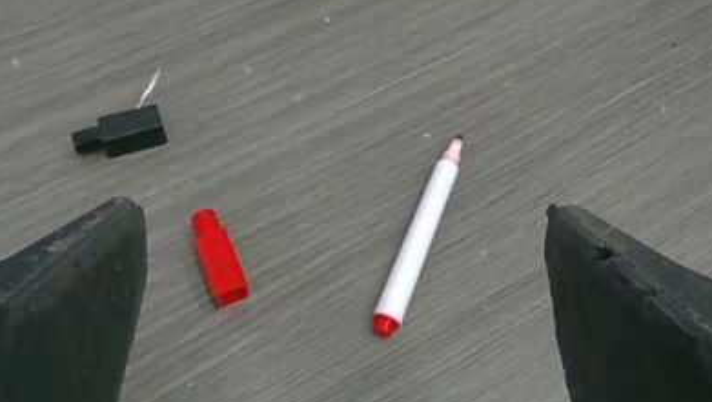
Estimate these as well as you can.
**Let me check the distance from the spot at pixel <252, 248> to the spot at pixel <135, 122>. Give it in millimetres.**
65mm

**Let me check the distance from the spot at pixel <454, 359> to the spot at pixel <687, 33>. Give it in millimetres.**
187mm

**Let me check the distance from the spot at pixel <390, 119> to the spot at pixel <119, 211>. Give it in millimetres.**
187mm

**Which is nearer to the camera, would you say: the spot at pixel <77, 379> or the spot at pixel <390, 119>?**
the spot at pixel <77, 379>

**the depth at the spot at pixel <135, 122>, in millimetres?**
294mm

**How far from the camera would you say the spot at pixel <687, 33> is, in millimetres?**
346mm

**i need the depth for the spot at pixel <119, 211>
Give it in millimetres.**
140mm

